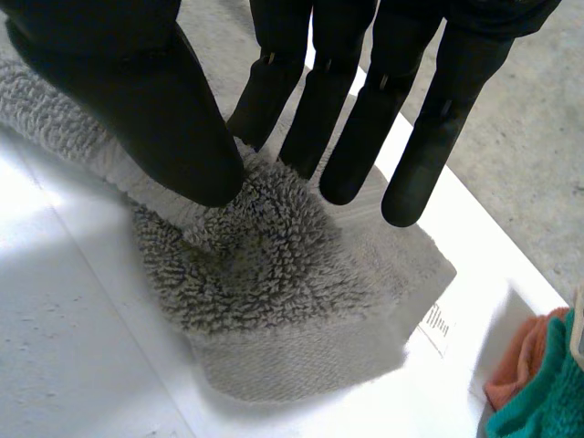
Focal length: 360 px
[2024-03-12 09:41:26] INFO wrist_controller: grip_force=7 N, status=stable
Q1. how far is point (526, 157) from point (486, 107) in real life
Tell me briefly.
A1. approx 9.0 cm

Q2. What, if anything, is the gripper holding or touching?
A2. The gripper appears to be touching a grey, fluffy terry cloth that resembles a towel.

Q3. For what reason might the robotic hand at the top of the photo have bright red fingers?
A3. The fingers of the robotic hand are not bright red; they are black.

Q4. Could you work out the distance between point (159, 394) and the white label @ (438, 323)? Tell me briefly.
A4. Just about 19.6 cm.

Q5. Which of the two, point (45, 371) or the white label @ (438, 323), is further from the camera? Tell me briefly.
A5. Farther: the white label @ (438, 323)

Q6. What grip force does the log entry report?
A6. 7 N

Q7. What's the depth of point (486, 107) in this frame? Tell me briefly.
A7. 51.2 cm, roughly.

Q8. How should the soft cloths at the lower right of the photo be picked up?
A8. They should be pinched gently by a fold and lifted slowly so that they do not snag or unfold.

